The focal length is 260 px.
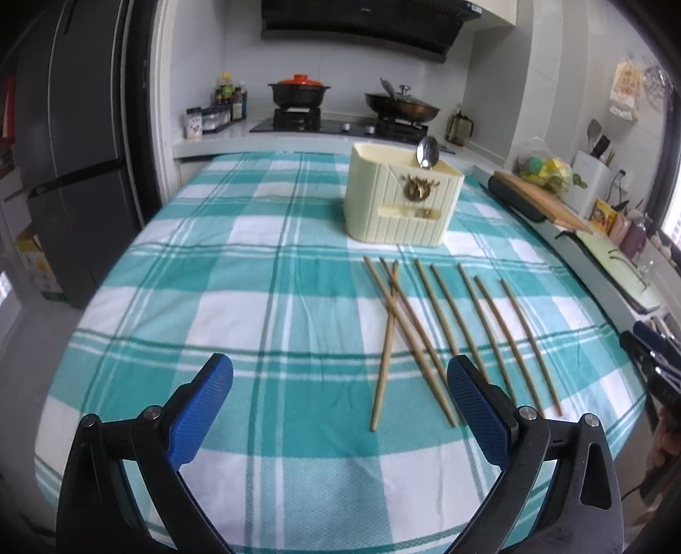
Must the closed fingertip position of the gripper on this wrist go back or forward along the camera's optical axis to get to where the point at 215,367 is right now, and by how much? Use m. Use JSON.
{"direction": "back", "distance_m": 0.034}

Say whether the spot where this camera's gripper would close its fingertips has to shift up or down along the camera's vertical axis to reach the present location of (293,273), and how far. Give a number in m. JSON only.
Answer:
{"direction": "up", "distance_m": 0.045}

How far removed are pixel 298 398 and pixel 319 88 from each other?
1.00 metres

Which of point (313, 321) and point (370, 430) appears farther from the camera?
point (313, 321)

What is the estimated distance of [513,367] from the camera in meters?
0.23

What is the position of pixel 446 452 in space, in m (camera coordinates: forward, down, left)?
(0.165, 0.136, -0.086)

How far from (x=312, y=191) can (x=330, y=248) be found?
0.667 feet

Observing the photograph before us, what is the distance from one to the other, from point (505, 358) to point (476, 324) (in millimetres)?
56

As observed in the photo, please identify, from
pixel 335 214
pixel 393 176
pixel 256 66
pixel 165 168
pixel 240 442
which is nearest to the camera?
pixel 240 442

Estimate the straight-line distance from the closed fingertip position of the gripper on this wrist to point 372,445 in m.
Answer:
0.10

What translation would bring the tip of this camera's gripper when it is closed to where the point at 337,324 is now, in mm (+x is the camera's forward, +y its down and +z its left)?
(131, 7, 0)

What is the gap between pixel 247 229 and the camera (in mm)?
375

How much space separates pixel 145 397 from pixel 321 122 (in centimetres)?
110.0

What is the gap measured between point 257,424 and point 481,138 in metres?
1.34

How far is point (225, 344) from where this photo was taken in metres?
0.23

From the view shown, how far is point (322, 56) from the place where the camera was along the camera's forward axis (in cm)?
89.8

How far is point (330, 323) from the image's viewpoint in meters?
0.26

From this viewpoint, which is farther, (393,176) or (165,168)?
(165,168)

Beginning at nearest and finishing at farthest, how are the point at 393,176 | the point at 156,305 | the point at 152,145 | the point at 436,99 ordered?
the point at 156,305 < the point at 393,176 < the point at 152,145 < the point at 436,99

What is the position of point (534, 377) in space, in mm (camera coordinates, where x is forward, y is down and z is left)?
(222, 108, -221)

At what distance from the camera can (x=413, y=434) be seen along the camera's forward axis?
17.9 cm

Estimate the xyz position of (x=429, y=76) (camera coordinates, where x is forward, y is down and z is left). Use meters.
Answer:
(0.971, -1.045, -0.461)

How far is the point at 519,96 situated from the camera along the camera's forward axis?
656 millimetres

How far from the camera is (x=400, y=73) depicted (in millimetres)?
968

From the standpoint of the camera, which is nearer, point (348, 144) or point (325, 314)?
point (325, 314)

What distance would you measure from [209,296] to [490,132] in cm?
124.4

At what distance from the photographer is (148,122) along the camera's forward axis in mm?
506
